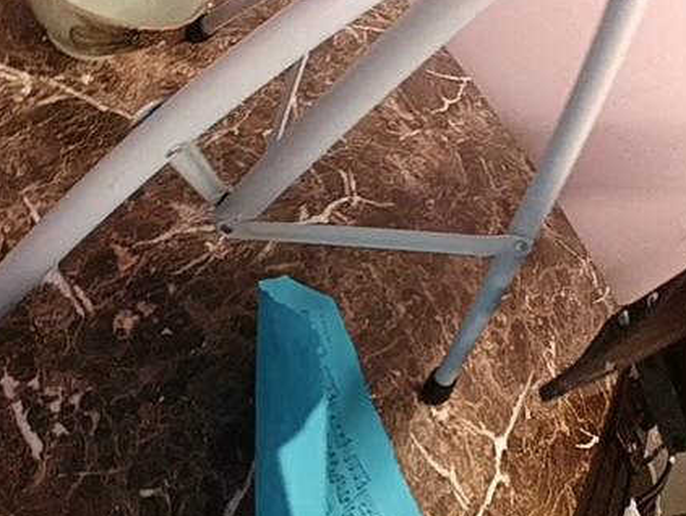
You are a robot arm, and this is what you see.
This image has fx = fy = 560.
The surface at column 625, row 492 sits 20 inches from the camera.
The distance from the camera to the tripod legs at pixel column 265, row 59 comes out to 5 inches.
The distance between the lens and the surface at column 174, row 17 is 12 inches.
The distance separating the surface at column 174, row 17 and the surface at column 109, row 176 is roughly 8 inches.
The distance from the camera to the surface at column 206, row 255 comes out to 12 inches.
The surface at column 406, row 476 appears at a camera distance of 13 inches.
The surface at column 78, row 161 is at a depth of 11 inches.
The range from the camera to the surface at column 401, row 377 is 14 inches.
